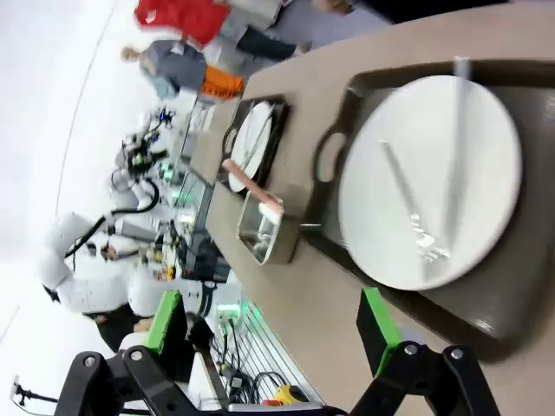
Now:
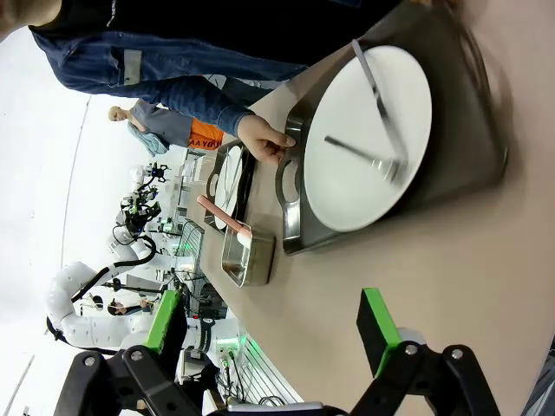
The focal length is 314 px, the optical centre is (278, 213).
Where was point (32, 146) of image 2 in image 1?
[37, 84]
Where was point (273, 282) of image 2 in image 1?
[297, 264]
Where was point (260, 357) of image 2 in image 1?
[261, 327]
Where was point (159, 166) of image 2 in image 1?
[167, 112]
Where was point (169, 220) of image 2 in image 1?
[170, 167]
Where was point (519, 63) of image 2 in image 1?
out of view
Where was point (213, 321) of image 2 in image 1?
[215, 285]
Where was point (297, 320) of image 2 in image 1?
[324, 311]
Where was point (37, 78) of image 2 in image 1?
[49, 15]
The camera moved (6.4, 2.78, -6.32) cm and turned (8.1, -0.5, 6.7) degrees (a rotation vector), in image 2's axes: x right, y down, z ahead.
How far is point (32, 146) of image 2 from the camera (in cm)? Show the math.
In image 1: (37, 84)
Lens distortion: too large to triangulate
Depth by eye ≈ 324.8 cm
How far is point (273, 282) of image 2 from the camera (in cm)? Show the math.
In image 1: (297, 264)
Lens distortion: small
With the camera's turn undone = (297, 264) rotated by (-8.1, 0.5, -6.7) degrees = (309, 308)
Shift in x = 309 − 273 = 36 px
Pixels from centre = 309 − 278 = 31 px
Depth = (focal length × move right − pixels from centre × move ahead) / shift = (314 × 6.4 − 31 × (-6.32)) / 36 = (2009.6 − (-195.92)) / 36 = 2205.52 / 36 = 61.3 cm
